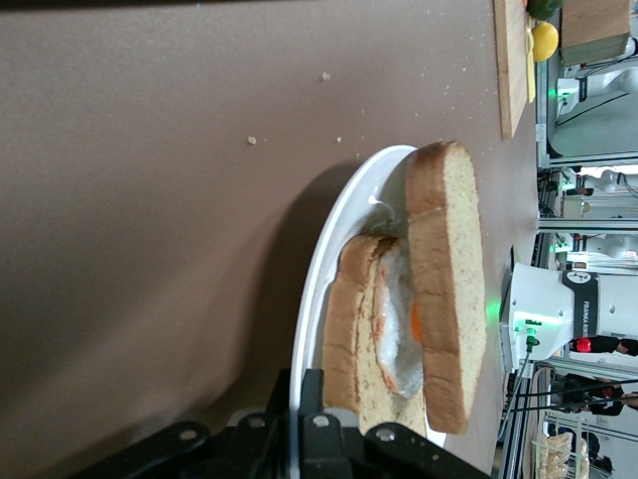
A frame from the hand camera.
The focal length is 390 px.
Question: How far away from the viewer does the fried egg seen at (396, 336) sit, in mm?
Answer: 185 millimeters

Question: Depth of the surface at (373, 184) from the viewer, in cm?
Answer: 18.8 centimeters

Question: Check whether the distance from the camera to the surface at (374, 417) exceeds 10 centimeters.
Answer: yes

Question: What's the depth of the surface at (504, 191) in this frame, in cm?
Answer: 70.0 centimeters

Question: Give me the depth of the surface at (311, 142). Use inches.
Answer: 7.3 inches

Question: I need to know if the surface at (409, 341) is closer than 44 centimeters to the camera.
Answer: yes

